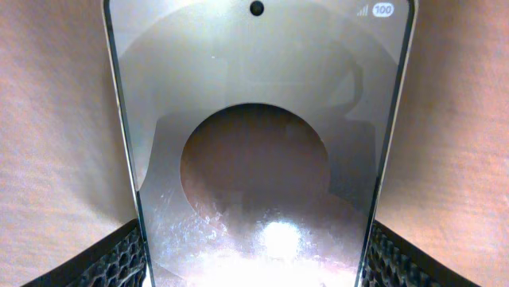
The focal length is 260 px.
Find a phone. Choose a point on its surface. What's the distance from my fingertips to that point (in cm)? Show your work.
Where the fingertips would meet: pixel (254, 235), depth ~ 9.5 cm
Phone: pixel (258, 82), depth ~ 7.7 cm
Forward = object depth - fingertip depth = 7.7 - 9.5 = -1.8 cm
Right of the fingertips ~ 0.2 cm
Down from the fingertips ~ -5.2 cm
Straight-line distance = sqrt(forward**2 + right**2 + down**2) = sqrt((-1.8)**2 + 0.2**2 + (-5.2)**2) = 5.5 cm
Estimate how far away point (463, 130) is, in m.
0.09
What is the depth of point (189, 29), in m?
0.07
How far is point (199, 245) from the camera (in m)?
0.10
